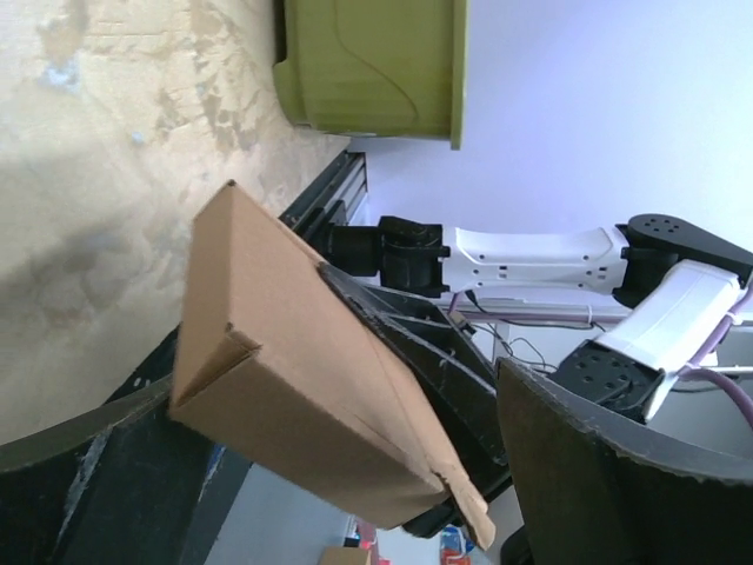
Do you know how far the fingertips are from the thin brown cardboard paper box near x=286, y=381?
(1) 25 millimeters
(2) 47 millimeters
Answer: (2)
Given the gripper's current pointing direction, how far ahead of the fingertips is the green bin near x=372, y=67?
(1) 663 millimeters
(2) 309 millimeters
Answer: (2)
